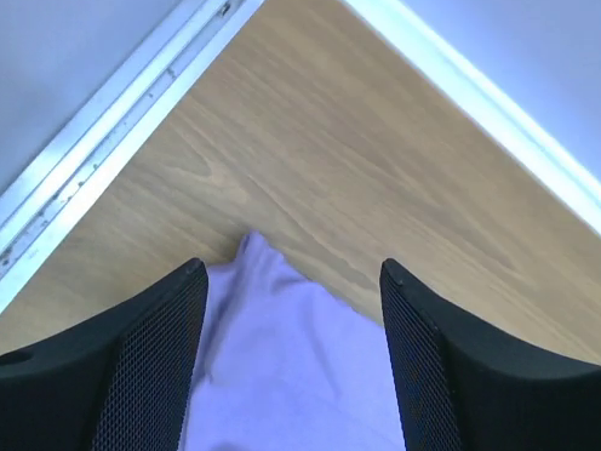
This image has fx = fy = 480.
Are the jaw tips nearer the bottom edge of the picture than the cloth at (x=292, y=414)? No.
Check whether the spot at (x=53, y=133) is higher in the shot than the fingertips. Yes.
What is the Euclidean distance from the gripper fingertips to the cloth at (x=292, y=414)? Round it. 7 inches away.
